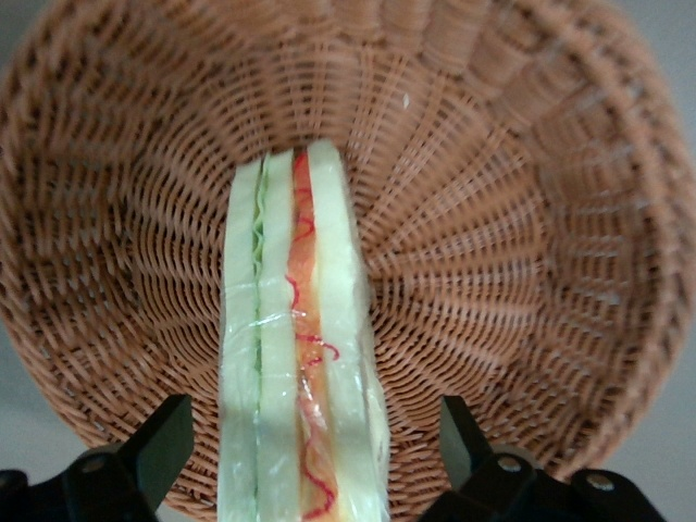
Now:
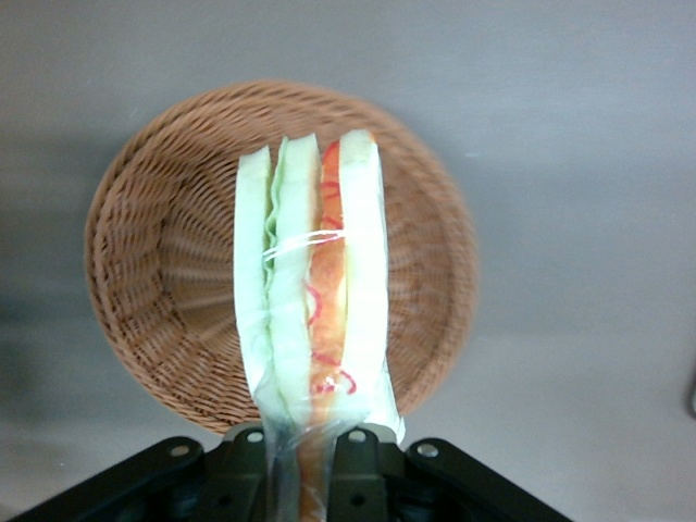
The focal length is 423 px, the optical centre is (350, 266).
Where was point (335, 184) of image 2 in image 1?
moved
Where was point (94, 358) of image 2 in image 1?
out of view
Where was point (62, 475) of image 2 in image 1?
out of view
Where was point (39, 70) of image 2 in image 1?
out of view
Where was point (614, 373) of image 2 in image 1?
out of view
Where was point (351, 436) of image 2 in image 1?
on the gripper
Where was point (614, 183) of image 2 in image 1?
out of view
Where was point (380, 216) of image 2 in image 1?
moved
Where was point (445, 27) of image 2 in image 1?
out of view
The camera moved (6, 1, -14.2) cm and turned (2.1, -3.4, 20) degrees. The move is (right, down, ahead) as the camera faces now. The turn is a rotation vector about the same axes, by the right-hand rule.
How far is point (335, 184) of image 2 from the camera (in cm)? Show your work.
In image 1: it moved, so can't triangulate
Estimated depth ≈ 13.2 cm
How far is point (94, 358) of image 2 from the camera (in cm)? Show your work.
In image 1: out of view, so can't triangulate
Estimated depth ≈ 40.5 cm
